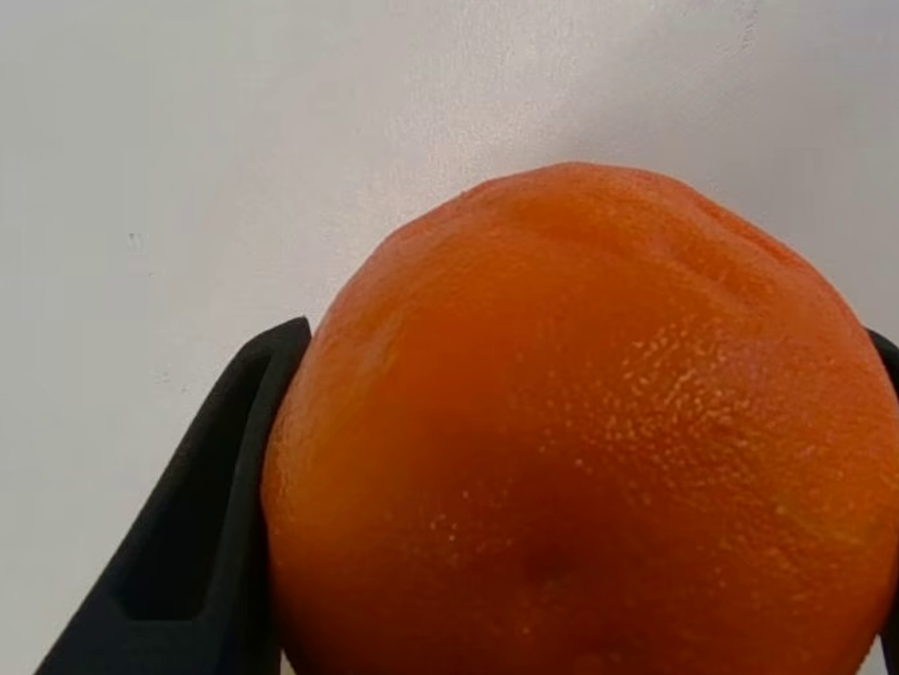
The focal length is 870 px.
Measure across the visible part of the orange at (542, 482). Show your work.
Physical size ≈ 6.0 cm
Opposite edges: (312, 344), (857, 670)
Apparent size = √((857 - 312)² + (670 - 344)²) = 635 px
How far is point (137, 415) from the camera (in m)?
0.16
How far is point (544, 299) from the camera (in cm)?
7.5
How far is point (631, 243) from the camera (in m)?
0.08
